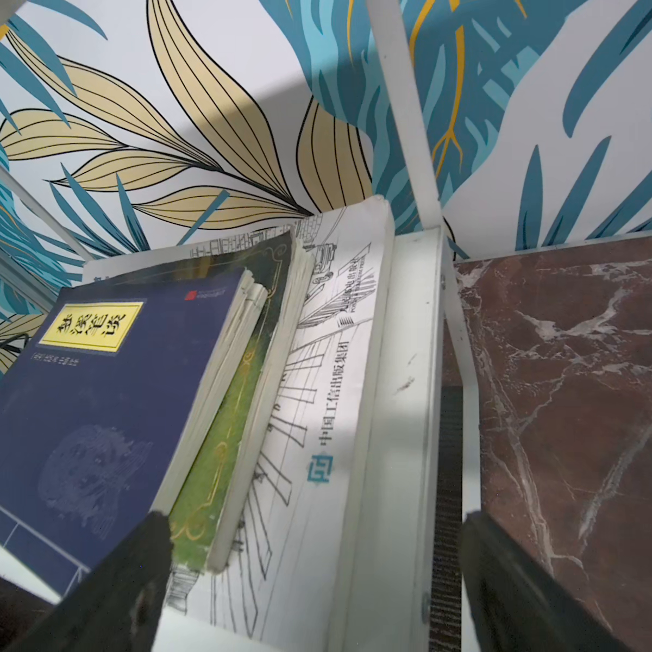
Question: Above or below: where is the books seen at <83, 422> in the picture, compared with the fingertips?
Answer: above

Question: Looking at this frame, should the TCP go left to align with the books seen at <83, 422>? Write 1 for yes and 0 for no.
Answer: 1

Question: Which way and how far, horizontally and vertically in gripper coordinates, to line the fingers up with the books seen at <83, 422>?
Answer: left by 11.0cm; down by 3.0cm

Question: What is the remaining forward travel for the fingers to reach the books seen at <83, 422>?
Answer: approx. 7.1cm

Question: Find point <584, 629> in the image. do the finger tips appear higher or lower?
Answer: higher

